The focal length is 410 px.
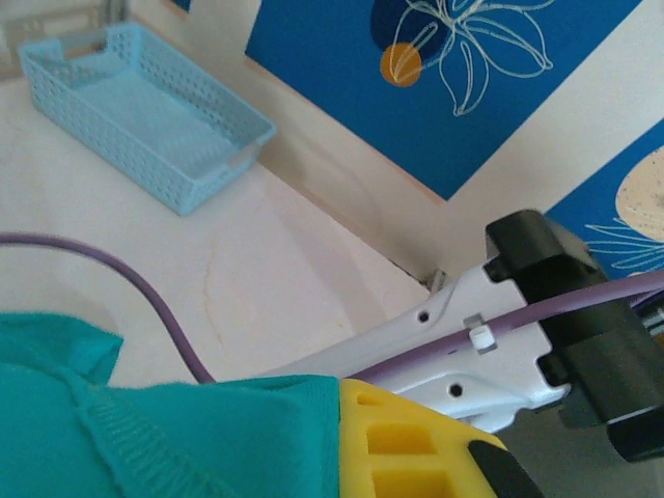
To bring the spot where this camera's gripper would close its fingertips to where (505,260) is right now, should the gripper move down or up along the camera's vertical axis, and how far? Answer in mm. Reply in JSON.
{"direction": "up", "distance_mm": 29}

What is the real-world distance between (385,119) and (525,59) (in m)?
0.208

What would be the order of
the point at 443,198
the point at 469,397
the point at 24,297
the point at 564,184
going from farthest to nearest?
1. the point at 443,198
2. the point at 564,184
3. the point at 24,297
4. the point at 469,397

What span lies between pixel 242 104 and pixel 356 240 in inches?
11.55

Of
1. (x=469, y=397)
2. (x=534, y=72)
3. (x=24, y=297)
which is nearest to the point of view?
(x=469, y=397)

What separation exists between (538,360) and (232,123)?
2.072 ft

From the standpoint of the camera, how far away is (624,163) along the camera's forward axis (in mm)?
547

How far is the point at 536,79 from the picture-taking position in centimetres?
53.0

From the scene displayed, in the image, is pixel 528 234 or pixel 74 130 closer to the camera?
pixel 528 234

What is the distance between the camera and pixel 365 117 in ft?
2.129

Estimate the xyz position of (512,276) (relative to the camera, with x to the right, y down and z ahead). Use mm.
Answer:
(81, 13, 184)

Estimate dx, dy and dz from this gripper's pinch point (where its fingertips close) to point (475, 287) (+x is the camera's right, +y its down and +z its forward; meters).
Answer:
(0.064, -0.017, 0.093)

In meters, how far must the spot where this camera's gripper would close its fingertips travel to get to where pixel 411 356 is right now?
0.098

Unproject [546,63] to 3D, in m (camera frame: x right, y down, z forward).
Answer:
(0.273, -0.236, 0.516)

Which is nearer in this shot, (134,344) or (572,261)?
(572,261)

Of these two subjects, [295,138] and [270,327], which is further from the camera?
[295,138]

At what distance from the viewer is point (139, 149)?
520 millimetres

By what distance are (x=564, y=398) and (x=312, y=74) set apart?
0.591m

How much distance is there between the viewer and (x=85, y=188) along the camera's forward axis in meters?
0.534

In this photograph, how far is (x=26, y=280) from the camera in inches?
17.16

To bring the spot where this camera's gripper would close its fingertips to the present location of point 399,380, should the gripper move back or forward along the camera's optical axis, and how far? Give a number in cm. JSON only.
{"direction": "forward", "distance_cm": 8.9}

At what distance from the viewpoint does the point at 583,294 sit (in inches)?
6.63

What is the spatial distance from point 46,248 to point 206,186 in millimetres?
206

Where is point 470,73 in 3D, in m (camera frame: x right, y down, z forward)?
(0.189, -0.240, 0.555)

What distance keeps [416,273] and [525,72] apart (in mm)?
382

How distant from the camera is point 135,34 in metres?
0.653

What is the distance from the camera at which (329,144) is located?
701 mm
